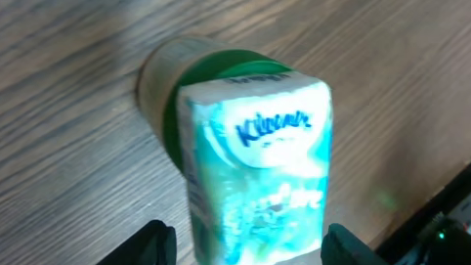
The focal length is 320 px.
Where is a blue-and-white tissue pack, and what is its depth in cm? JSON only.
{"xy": [254, 118], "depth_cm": 10.1}
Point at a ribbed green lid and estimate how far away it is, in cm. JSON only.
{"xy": [230, 63], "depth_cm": 12.1}
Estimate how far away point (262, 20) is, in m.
0.209
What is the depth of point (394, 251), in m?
0.374
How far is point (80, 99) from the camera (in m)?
0.175
